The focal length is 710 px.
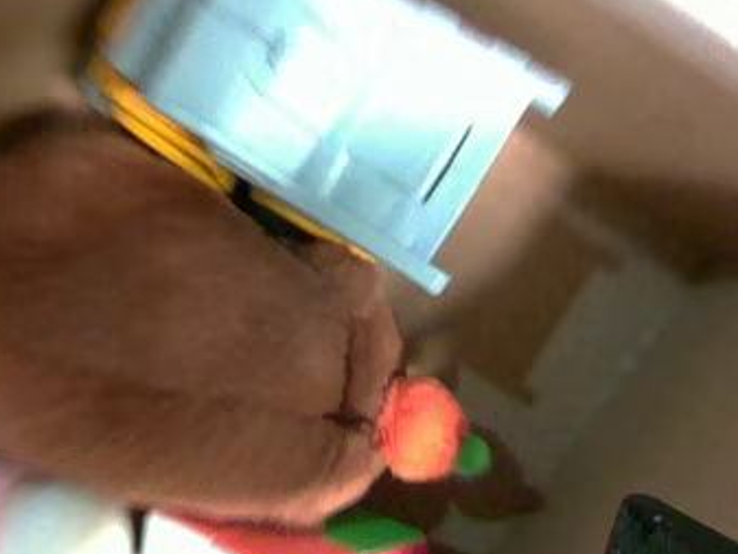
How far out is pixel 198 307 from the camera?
0.13m

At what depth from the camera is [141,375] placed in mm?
129

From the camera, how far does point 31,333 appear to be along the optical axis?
125 millimetres

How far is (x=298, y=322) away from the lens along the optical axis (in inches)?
5.63

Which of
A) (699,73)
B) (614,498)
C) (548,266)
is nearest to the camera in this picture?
(699,73)

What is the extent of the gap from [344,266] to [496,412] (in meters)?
0.08

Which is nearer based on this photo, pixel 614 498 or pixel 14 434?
pixel 14 434

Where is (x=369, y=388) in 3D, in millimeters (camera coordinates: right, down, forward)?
(-1, 24, 155)

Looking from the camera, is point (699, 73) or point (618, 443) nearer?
point (699, 73)

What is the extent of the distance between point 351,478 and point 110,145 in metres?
0.09

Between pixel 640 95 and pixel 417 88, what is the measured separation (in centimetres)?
4.2

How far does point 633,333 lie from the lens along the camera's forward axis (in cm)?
21.2

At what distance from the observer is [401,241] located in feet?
0.47

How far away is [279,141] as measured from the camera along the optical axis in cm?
13.9

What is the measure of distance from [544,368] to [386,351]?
0.07 meters

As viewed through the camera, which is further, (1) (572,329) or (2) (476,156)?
(1) (572,329)

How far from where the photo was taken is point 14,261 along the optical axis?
0.421 feet

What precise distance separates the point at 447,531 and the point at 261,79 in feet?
0.46

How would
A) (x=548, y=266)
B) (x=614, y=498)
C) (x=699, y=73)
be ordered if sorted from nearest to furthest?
(x=699, y=73), (x=614, y=498), (x=548, y=266)

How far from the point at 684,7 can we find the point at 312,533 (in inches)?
4.85

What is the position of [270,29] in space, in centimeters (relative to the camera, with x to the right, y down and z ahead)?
(-1.9, -4.7, 13.4)

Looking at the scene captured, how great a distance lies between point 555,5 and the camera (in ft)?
0.43

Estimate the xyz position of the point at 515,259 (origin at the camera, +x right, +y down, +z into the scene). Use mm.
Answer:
(40, -5, 211)
